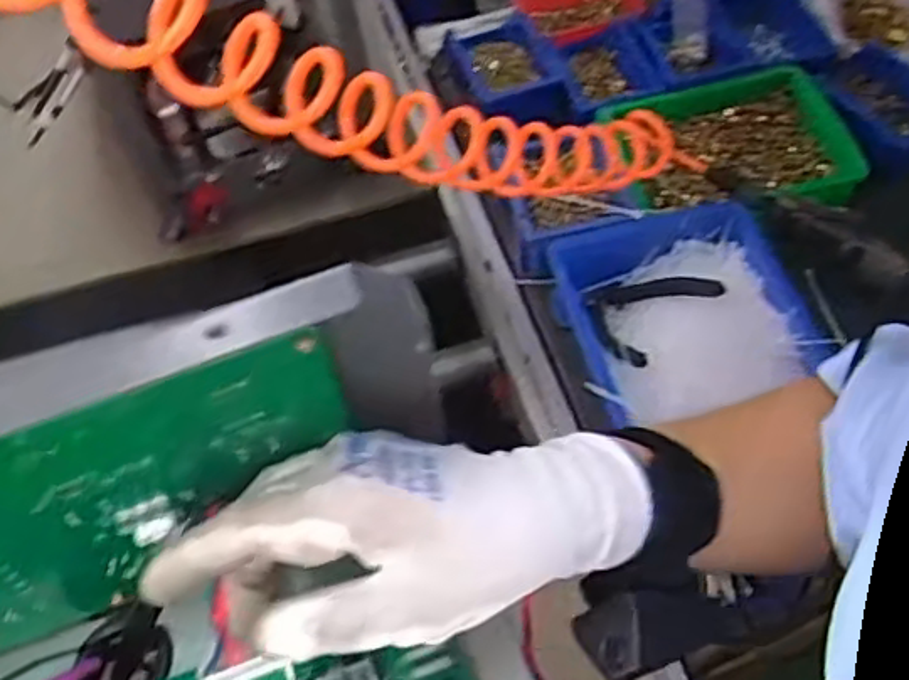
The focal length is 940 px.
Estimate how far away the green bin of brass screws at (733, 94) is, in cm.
97.4
